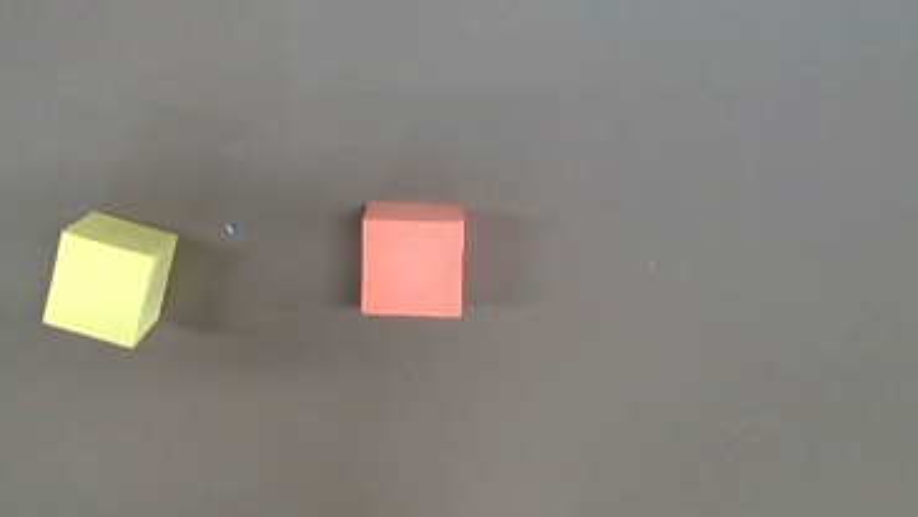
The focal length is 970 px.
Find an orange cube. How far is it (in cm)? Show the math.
Location: (410, 239)
Opposite edges: (411, 314), (415, 203)
Span in the image = √((415 − 411)² + (314 − 203)²) = 111 px
Real span ≈ 6.9 cm
Depth = focal length × real span ÷ span in the image = 970 × 6.9 ÷ 111 = 60.3 cm
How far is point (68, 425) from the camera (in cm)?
69.2
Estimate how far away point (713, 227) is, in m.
0.64
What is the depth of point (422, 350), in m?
0.67
